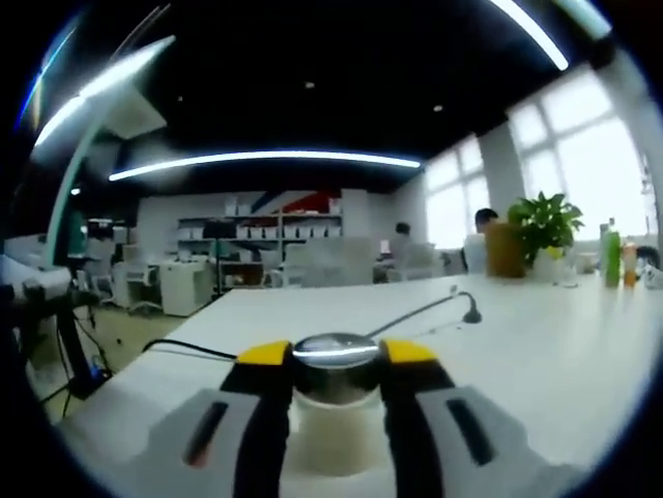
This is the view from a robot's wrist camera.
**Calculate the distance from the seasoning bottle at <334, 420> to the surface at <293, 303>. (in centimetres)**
roughly 46 centimetres

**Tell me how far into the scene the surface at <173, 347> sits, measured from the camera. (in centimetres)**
roughly 22 centimetres

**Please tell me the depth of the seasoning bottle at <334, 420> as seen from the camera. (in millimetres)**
roughly 131 millimetres

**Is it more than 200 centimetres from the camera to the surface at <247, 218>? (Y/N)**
Y

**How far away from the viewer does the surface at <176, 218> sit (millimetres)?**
roughly 4157 millimetres

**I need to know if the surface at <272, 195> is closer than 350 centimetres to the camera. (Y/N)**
N

